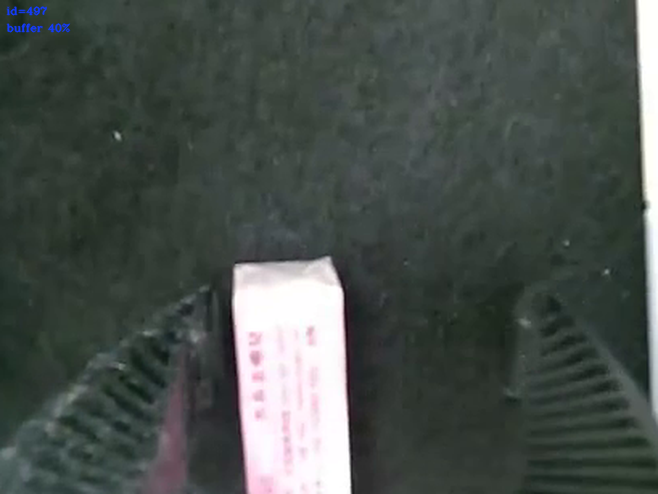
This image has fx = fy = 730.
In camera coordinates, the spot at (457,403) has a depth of 0.127 metres.
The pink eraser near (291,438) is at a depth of 0.116 metres.
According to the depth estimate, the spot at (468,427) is 0.128 metres from the camera.
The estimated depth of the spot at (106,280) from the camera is 0.119 metres.
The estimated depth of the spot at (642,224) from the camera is 0.122 metres.
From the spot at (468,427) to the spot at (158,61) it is 0.080 metres.
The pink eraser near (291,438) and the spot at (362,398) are 0.016 metres apart.
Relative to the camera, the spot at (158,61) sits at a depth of 0.112 metres.
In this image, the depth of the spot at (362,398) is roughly 0.126 metres.
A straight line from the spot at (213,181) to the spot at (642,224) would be 0.070 metres long.
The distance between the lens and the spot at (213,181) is 0.116 metres.
